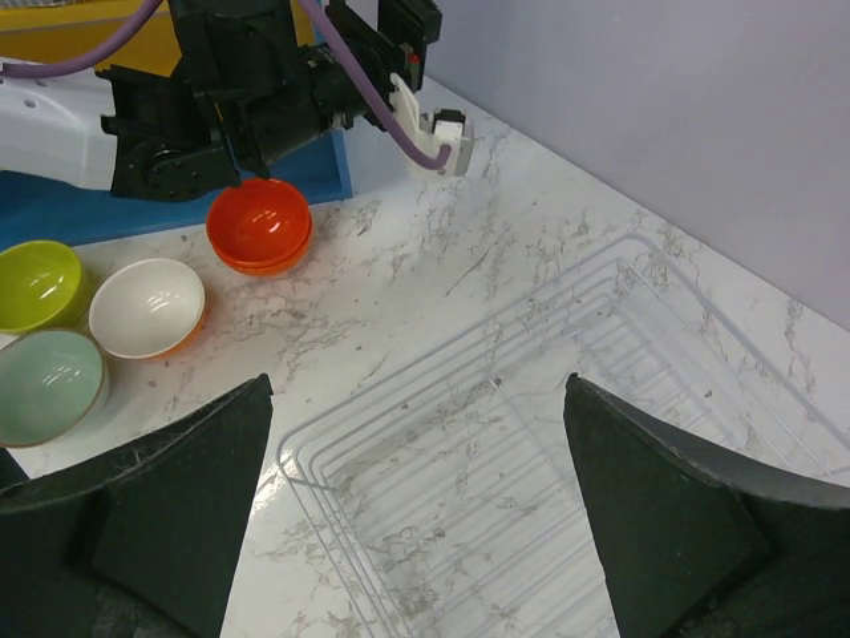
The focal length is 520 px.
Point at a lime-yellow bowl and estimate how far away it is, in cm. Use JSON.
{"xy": [45, 286], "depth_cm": 57.6}
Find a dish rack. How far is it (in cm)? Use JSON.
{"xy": [434, 485], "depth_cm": 50.9}
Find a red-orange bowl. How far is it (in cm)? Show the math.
Position in the image: (258, 219)
Opposite edges: (212, 244), (307, 205)
Apparent size = √((307 − 212)² + (244 − 205)²) = 103 px
Real size ≈ 11.1 cm
Depth = focal length × real size / apparent size = 520 × 11.1 / 103 = 56.0 cm
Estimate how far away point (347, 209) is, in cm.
66.0
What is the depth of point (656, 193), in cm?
64.5
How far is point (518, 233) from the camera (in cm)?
64.8
